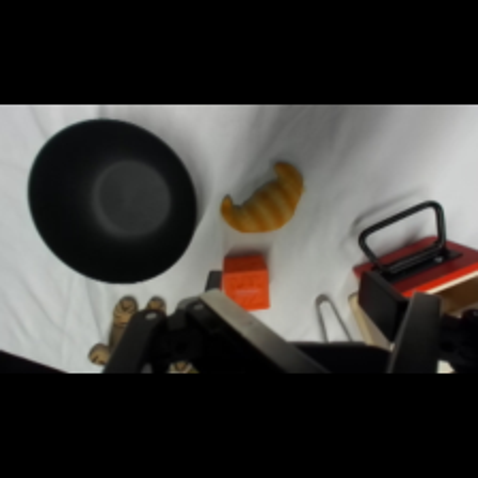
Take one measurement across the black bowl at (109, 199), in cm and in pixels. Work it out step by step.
Physical span ≈ 17.4 cm
Edge pixels: (113, 122), (113, 282)
Apparent span = 282 - 122 = 160 px
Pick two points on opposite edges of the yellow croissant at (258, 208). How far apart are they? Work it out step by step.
Physical span ≈ 10.1 cm
Edge pixels: (233, 225), (301, 181)
Apparent span = √((301 - 233)² + (225 - 181)²) = 81 px
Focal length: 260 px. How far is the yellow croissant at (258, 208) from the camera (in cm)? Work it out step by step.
Depth = focal length · physical span / apparent span = 260 · 10.1 / 81 = 32.4 cm
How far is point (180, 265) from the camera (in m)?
0.36
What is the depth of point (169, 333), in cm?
10.2
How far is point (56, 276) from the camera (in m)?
0.36
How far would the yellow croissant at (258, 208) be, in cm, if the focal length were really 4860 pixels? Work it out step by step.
Depth = focal length · physical span / apparent span = 4860 · 10.1 / 81 = 606.0 cm
